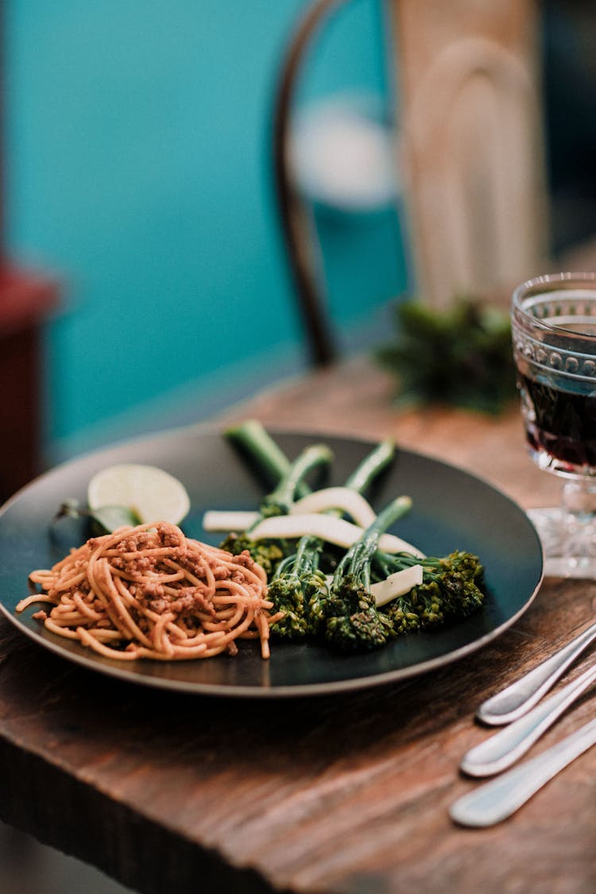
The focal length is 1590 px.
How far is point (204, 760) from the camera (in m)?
0.667
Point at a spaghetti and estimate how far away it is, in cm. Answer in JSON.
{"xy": [155, 595], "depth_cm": 69.0}
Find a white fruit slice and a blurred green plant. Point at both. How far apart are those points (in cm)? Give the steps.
White fruit slice: at (139, 493), depth ~ 81.3 cm
Blurred green plant: at (451, 355), depth ~ 104.1 cm
Gap in the image plane ~ 20.0 cm
Depth gap = 104.1 - 81.3 = 22.8 cm
Total distance = sqrt(gap in the image plane**2 + depth gap**2) = sqrt(20.0**2 + 22.8**2) = 30.3 cm
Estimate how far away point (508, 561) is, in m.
0.755
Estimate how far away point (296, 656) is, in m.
0.688
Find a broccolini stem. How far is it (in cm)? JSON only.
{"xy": [370, 542], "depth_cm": 75.1}
